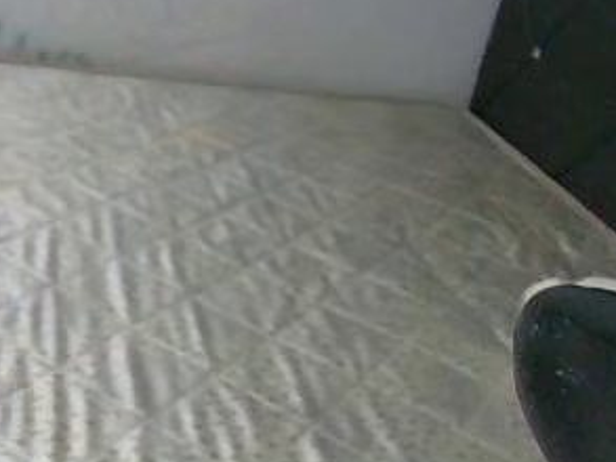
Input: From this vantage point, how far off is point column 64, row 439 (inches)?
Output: about 24.9 in
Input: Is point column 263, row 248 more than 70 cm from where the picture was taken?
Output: yep
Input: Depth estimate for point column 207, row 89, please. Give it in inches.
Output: about 55.8 in
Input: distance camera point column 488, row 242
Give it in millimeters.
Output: about 1138 mm
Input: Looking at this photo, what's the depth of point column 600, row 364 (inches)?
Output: about 3.6 in
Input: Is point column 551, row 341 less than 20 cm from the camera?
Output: yep
